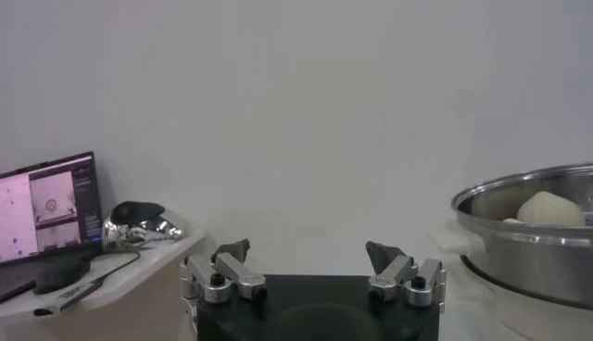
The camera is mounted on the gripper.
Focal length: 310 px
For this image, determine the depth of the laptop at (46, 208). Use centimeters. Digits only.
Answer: 71.1
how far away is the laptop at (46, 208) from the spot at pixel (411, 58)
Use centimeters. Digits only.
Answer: 89.1
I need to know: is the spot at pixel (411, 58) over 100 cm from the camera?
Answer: no
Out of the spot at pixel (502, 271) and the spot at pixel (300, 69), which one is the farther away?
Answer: spot at pixel (300, 69)
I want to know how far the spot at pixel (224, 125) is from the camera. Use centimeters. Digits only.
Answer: 68.6
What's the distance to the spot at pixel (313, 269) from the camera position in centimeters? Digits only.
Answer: 69.3
